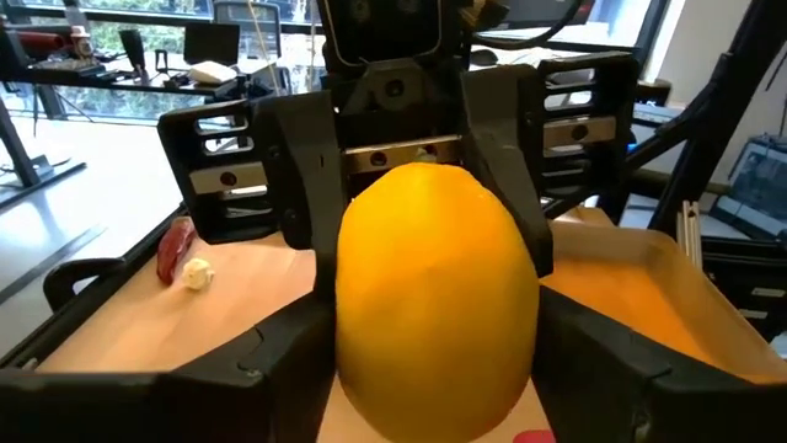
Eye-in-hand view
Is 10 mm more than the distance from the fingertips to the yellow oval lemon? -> no
